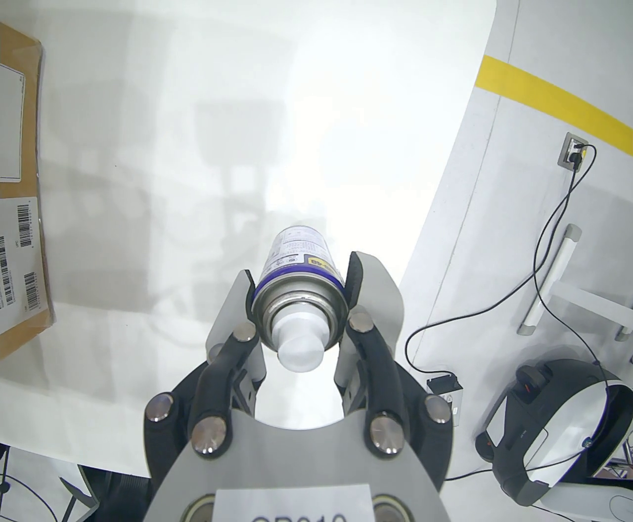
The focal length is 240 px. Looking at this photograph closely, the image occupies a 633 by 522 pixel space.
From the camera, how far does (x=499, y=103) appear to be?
712mm

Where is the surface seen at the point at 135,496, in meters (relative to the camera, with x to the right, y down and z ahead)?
(-0.477, 0.638, 0.622)

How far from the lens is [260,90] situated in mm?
172

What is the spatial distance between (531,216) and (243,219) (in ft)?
3.630

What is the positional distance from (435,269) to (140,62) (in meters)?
0.905

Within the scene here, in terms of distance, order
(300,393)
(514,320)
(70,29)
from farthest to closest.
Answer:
(514,320)
(300,393)
(70,29)

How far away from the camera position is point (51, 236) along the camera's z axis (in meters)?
0.190

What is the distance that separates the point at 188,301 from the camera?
22.1 cm

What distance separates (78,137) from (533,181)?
1.193 m

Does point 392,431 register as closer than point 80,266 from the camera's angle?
Yes

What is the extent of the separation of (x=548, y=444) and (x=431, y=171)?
138.5 cm

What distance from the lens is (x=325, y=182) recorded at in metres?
0.198

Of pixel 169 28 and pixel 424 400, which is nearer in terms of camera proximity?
pixel 424 400

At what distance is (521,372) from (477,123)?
1066 mm

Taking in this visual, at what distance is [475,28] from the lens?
0.169 m

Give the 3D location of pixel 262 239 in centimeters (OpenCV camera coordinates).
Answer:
(-4.0, -2.0, 20.9)

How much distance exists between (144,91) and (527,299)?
1.316m

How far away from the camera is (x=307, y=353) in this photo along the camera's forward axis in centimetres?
8.5

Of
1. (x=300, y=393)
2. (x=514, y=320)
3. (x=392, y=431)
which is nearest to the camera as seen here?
(x=392, y=431)

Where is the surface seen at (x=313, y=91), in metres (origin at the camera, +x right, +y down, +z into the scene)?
(0.004, -0.131, 0.176)

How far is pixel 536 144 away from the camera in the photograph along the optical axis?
76.9 centimetres

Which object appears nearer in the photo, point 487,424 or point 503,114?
point 503,114

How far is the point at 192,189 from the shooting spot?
0.190 m
